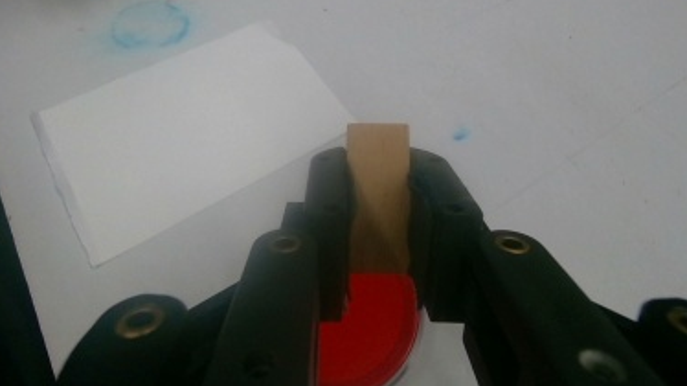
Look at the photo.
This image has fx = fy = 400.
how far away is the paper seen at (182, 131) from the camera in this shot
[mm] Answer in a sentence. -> The camera is separated from the paper seen at (182, 131) by 220 millimetres.
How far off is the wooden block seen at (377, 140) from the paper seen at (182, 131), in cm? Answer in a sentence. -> Measured in 3D, the distance from the paper seen at (182, 131) to the wooden block seen at (377, 140) is 15.8 centimetres.
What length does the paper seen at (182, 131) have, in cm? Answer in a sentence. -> A ruler laid along the paper seen at (182, 131) would read about 15.1 centimetres.
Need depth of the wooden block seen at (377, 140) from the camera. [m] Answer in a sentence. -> From the lens, the wooden block seen at (377, 140) is about 0.097 metres away.
